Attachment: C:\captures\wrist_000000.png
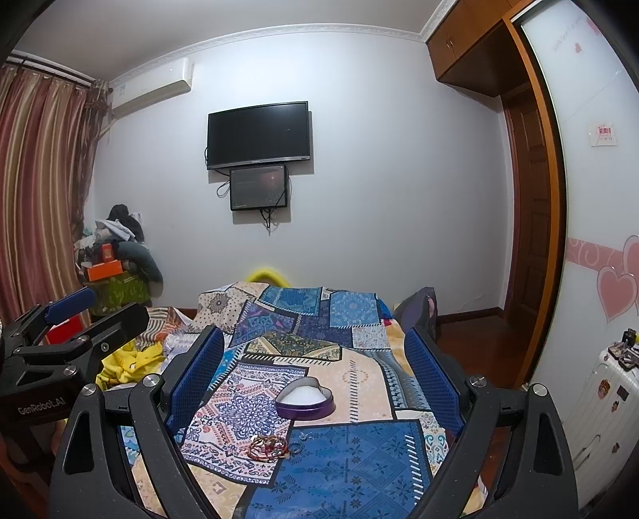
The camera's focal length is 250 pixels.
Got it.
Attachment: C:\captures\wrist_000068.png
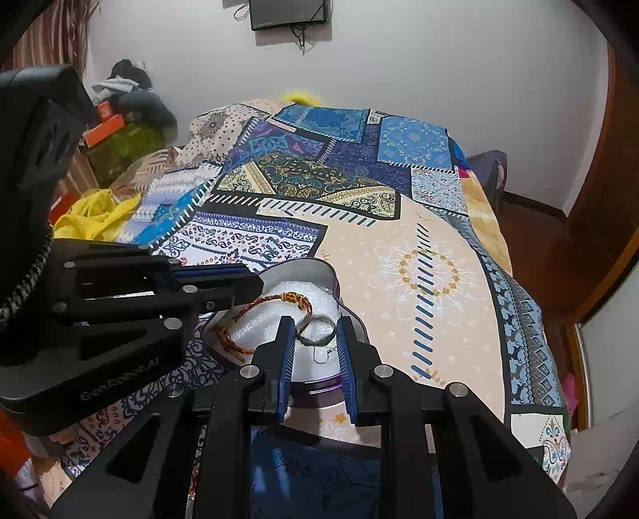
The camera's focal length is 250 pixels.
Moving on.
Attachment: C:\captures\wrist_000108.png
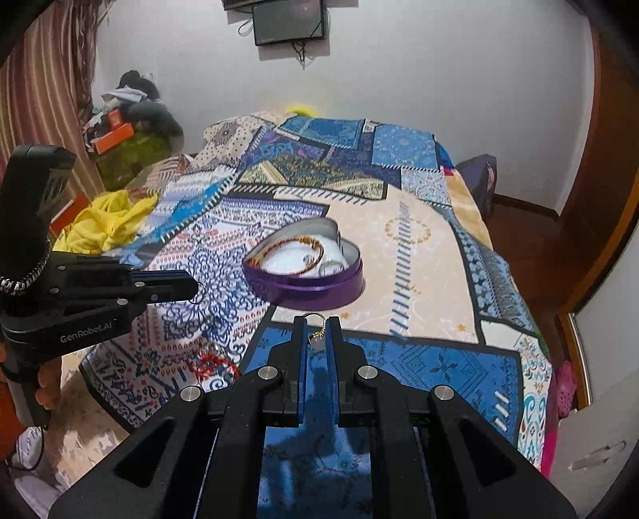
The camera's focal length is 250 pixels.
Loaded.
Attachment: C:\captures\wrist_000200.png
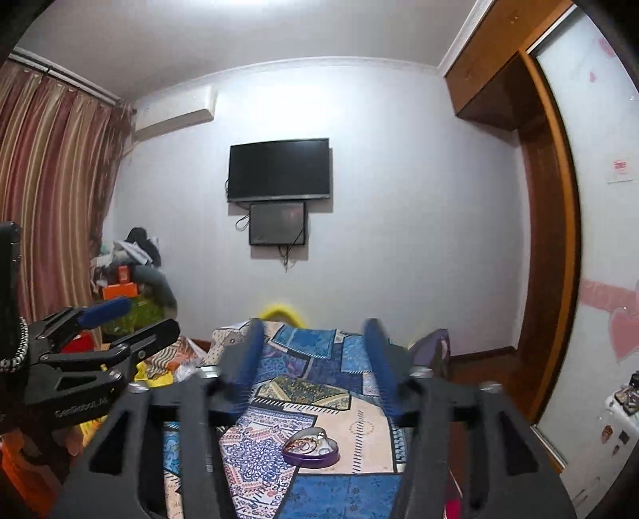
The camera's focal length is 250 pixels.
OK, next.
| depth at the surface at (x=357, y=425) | 0.45 m |
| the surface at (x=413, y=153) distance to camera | 1.57 m |
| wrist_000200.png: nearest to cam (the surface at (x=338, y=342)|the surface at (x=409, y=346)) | the surface at (x=338, y=342) |
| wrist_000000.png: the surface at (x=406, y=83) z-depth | 1.43 m |
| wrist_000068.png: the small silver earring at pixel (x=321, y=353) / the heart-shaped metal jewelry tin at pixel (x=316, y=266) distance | 0.06 m |
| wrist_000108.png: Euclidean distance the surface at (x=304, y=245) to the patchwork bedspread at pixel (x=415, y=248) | 0.11 m |
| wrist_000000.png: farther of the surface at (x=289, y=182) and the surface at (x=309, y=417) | the surface at (x=289, y=182) |
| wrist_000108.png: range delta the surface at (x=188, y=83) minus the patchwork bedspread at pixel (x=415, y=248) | 0.95 m |
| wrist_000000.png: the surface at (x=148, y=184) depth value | 1.62 m |
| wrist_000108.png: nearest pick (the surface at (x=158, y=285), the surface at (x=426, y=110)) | the surface at (x=158, y=285) |
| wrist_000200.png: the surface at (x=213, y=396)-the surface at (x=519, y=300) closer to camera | the surface at (x=213, y=396) |
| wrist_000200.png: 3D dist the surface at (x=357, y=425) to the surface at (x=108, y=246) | 2.42 m |
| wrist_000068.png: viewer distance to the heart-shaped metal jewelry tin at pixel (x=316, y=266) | 0.18 m |
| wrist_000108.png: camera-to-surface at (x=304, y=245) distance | 0.24 m |
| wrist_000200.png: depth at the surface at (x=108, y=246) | 1.72 m |
